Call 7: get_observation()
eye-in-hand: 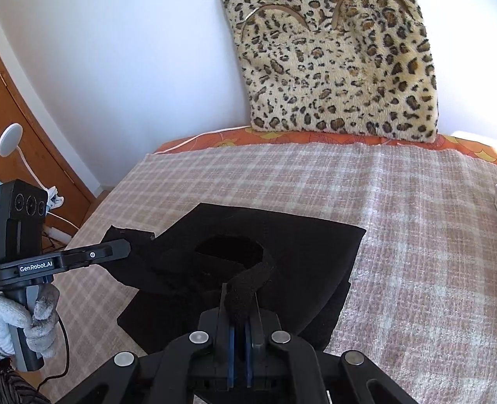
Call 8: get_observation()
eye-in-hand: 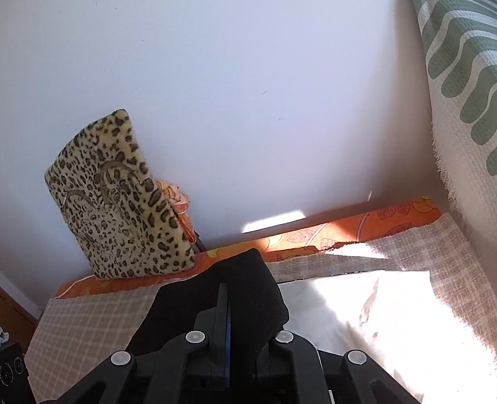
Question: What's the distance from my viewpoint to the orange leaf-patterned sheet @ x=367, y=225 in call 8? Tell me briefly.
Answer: About 38.6 centimeters.

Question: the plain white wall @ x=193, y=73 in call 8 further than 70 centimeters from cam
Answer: No.

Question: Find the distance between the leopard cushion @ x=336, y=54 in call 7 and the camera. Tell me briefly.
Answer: 33.1 centimeters.

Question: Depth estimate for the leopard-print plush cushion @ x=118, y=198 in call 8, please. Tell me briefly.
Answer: Around 43.8 centimeters.

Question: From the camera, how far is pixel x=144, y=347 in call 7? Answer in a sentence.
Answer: The camera is 19.3 centimeters from pixel x=144, y=347 in call 7.

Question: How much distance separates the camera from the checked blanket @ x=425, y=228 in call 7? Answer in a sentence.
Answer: The depth is 20.2 centimeters.

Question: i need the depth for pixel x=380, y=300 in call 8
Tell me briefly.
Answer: Approximately 21.5 centimeters.

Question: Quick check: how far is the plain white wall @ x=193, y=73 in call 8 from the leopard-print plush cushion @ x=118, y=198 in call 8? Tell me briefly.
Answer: Just about 28.1 centimeters.

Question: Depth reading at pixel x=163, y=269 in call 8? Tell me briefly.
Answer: Roughly 46.9 centimeters.

